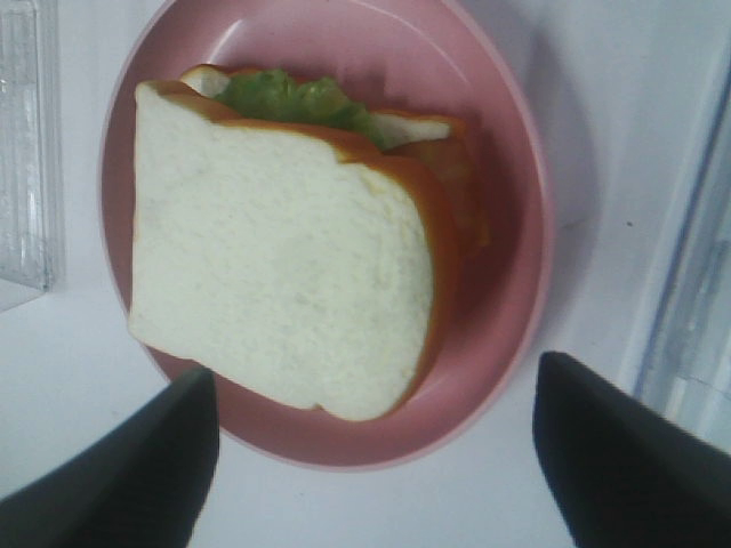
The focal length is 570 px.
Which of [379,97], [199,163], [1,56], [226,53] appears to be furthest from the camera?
[1,56]

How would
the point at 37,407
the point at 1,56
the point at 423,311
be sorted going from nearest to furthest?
the point at 423,311
the point at 1,56
the point at 37,407

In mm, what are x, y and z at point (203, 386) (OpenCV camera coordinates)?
(-31, 26, 111)

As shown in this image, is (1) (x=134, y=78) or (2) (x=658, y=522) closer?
(2) (x=658, y=522)

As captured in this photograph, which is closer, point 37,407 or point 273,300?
point 273,300

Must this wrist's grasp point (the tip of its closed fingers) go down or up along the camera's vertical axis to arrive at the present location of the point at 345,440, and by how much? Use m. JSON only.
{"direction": "down", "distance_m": 0.048}

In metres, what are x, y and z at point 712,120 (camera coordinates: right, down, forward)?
(0.107, -0.041, 0.179)

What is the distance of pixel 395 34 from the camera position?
20.9cm

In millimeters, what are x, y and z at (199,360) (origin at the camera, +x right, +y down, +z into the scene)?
(-65, 42, 223)

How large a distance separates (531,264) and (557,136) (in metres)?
0.046

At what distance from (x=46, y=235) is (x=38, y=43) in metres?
0.104

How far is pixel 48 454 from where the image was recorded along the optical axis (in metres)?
0.373

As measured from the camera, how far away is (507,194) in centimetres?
20.0

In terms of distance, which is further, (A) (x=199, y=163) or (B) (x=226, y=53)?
(B) (x=226, y=53)

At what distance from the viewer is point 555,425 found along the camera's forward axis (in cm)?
10.9

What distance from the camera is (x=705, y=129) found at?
0.180 m

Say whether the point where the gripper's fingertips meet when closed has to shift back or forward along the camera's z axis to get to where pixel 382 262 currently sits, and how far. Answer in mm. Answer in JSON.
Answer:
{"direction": "forward", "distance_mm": 54}

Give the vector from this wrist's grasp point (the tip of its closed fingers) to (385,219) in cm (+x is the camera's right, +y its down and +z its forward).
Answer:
(0.6, -4.1, 5.0)

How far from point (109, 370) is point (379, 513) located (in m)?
0.173

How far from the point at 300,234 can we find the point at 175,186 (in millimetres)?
54

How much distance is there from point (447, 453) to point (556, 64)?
0.519 feet

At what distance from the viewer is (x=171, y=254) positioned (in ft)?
0.703

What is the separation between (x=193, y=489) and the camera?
10.6 centimetres

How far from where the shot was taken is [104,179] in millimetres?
258

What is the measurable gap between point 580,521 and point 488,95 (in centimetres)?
13.8

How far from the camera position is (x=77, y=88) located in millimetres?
297

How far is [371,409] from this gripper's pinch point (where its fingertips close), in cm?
7.2
